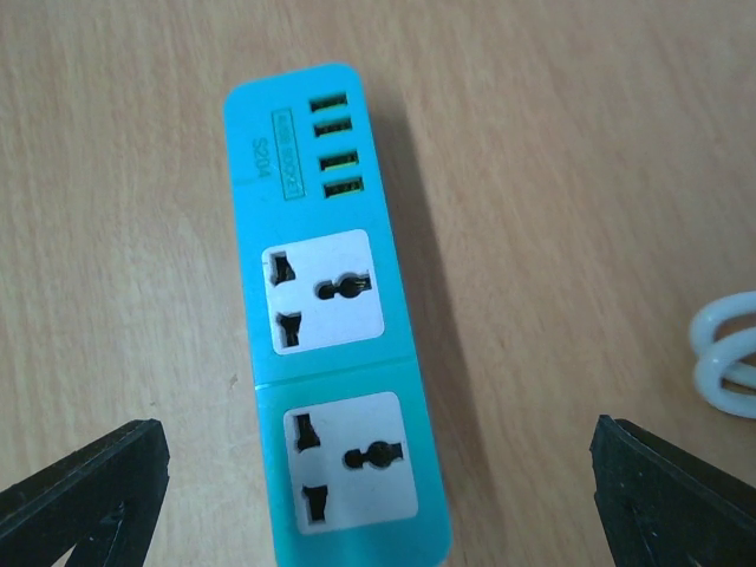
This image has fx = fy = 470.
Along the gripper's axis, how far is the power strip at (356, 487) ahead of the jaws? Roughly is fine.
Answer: roughly 2 centimetres
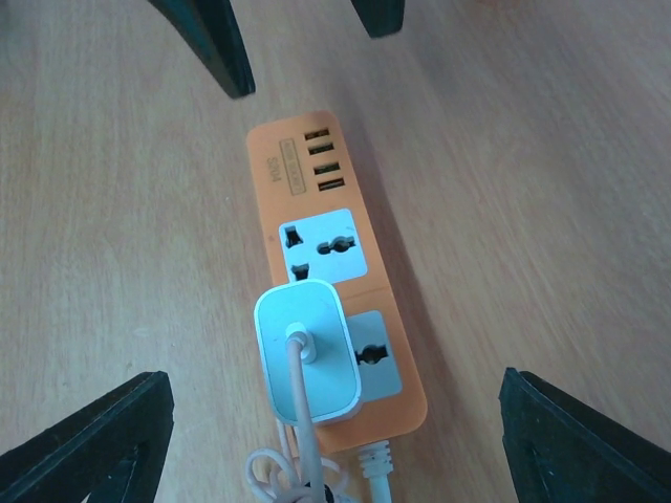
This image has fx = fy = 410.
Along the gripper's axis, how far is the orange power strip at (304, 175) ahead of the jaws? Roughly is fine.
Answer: roughly 12 centimetres
